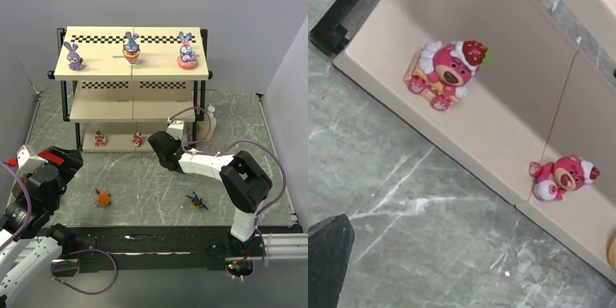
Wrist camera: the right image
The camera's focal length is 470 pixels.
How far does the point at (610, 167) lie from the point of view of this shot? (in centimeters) The depth is 59.2 centimeters.
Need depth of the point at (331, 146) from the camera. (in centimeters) It's about 39.9 centimeters away.
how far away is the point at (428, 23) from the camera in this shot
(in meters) The depth is 0.463 meters.
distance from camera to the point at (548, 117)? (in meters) Around 0.540 meters.
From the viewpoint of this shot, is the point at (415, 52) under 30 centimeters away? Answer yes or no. No
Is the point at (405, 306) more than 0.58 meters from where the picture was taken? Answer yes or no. No
